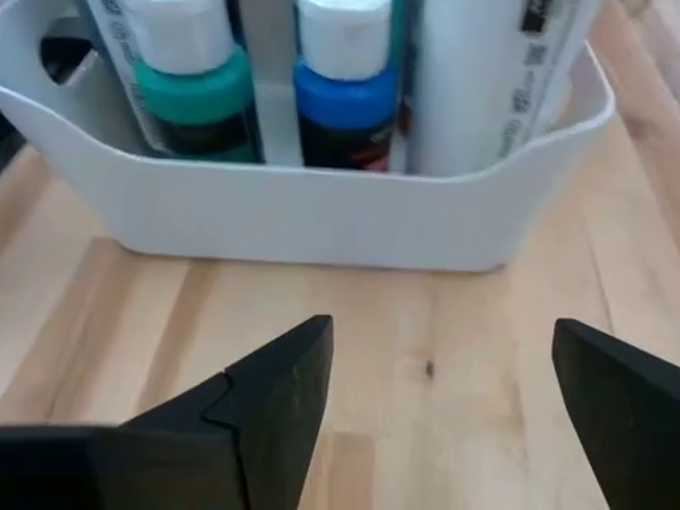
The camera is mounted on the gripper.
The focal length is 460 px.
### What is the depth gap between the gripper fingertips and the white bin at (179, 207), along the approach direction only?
Counting only the direction the gripper points, the white bin at (179, 207) is ahead of the jaw tips by 63 mm.

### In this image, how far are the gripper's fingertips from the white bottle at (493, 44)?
The separation between the fingertips and the white bottle at (493, 44) measures 79 mm.

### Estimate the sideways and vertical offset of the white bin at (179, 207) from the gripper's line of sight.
To line the gripper up with the white bin at (179, 207), it should move 89 mm to the left and 15 mm up.

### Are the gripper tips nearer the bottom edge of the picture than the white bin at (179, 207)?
Yes.

